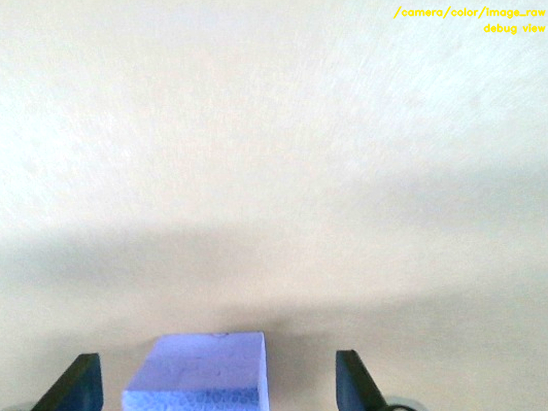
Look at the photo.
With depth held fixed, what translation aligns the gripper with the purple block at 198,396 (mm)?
Depth aside, aligning with the purple block at 198,396 needs a move of 8 mm left and 8 mm down.
